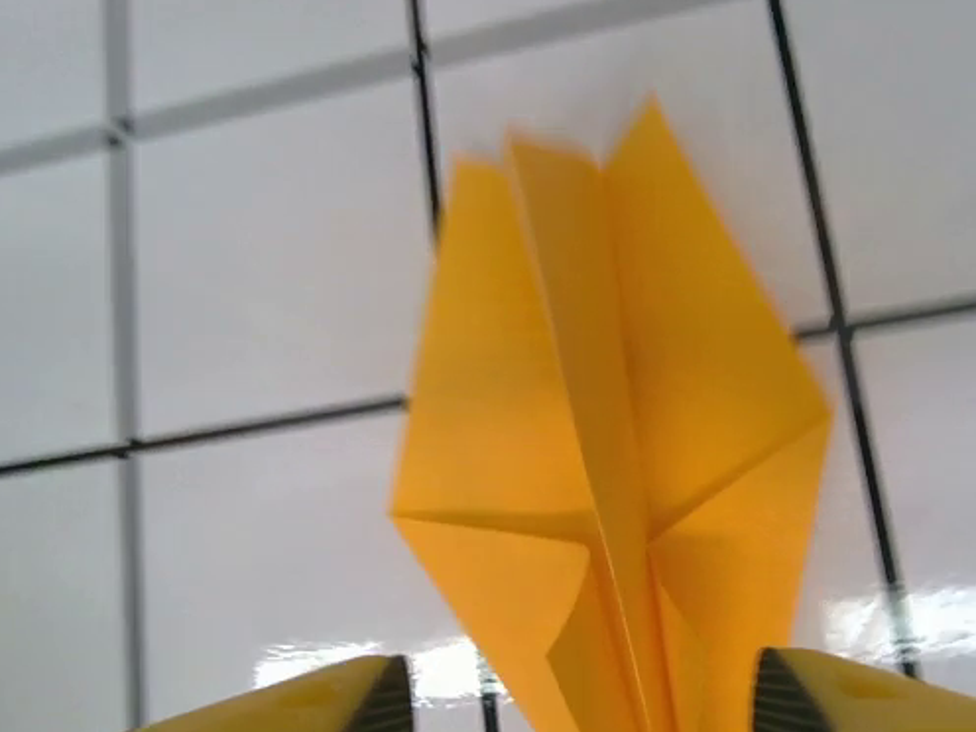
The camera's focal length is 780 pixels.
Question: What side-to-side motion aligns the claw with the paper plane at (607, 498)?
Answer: 0.3 inches to the right

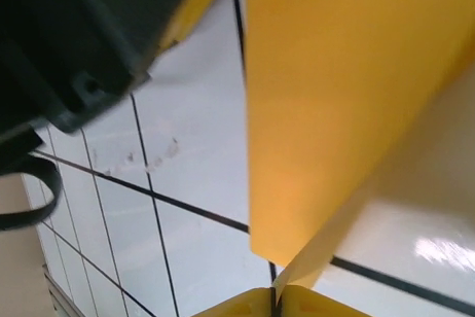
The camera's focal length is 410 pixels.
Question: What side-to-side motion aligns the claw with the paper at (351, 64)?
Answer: 0.8 inches to the right

